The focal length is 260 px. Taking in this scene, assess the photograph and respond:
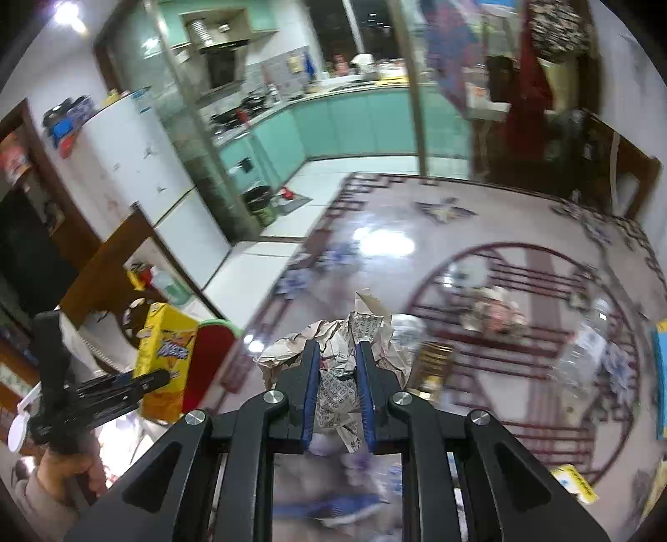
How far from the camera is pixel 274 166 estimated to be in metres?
2.308

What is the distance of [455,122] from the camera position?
2.717ft

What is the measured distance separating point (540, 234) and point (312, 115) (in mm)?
2617

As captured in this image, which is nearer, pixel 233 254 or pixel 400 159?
pixel 233 254

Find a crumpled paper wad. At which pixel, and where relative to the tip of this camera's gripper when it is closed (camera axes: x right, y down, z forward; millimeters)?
[338, 363], offset (1, 9, 10)

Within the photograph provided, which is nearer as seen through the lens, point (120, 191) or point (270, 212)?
point (120, 191)

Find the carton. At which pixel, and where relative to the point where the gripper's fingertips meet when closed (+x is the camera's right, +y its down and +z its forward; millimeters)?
(165, 355), offset (-189, 45, 104)

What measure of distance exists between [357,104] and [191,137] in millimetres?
1583

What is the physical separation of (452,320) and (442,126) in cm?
93.5

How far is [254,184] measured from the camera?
6.816 feet

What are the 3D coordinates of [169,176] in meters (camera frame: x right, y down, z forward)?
(-1.059, -0.672, 1.306)

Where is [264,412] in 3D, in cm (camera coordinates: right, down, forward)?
(-2.2, 4.1, 7.1)

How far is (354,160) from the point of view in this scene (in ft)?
8.178

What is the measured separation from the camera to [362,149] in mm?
2465

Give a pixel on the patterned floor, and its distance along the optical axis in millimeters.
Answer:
(417, 267), 405 millimeters

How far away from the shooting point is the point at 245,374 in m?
0.351

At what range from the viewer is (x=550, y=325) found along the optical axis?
271 millimetres

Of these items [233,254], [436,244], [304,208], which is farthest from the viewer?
[304,208]

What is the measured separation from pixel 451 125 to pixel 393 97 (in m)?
1.480

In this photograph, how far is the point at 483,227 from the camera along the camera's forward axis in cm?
42.8

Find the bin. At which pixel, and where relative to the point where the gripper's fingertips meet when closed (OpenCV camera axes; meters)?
(209, 363), offset (-0.337, 0.183, 0.481)
